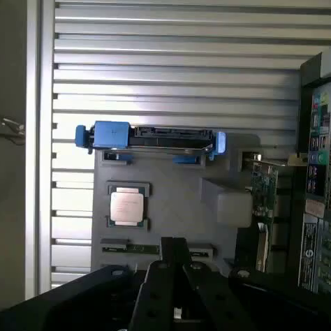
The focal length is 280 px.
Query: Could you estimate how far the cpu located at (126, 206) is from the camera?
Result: 35.1 cm
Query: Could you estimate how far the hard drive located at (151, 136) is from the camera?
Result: 21.6 cm
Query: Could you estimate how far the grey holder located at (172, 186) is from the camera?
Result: 36.6 cm
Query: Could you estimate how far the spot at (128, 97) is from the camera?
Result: 36.8 cm
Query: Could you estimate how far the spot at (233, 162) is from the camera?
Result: 35.2 cm
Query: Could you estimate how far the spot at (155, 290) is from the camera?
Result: 8.9 cm
